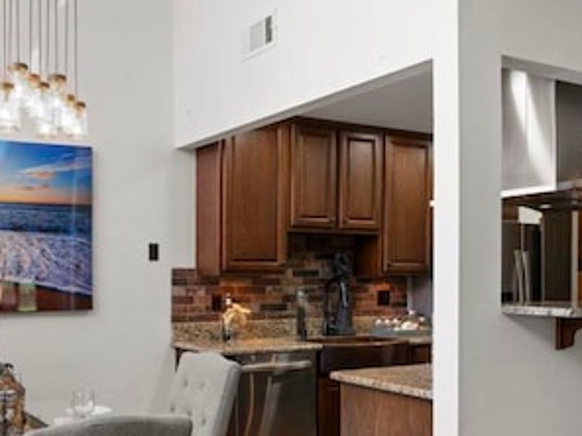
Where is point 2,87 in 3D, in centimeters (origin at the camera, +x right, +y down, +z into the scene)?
(-99, -45, 248)

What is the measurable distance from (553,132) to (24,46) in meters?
2.81

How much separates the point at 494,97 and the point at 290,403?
2.31 metres

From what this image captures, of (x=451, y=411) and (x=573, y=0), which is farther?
(x=573, y=0)

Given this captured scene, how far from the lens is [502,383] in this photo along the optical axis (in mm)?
2842

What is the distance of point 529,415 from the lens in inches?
115

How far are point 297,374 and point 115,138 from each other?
5.97ft

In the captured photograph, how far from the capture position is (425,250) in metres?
5.63

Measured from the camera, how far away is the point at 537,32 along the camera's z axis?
309cm

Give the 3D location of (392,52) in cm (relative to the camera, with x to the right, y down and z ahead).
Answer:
(39, -65, 306)

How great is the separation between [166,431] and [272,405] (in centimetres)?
272

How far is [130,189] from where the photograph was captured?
177 inches

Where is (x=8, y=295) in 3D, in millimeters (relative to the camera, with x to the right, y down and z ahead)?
(-1584, 431, 3962)

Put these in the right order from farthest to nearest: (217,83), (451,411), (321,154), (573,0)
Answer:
1. (321,154)
2. (217,83)
3. (573,0)
4. (451,411)

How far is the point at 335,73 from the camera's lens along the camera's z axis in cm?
336

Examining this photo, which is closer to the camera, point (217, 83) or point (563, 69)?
point (563, 69)

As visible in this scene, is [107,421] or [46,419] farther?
[46,419]

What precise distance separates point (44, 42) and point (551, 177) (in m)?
2.82

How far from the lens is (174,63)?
185 inches

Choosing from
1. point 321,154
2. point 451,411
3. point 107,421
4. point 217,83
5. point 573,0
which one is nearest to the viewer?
point 107,421

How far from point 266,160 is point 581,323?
2.31 metres

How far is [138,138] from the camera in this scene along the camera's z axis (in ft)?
14.9

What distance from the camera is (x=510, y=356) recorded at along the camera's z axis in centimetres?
288
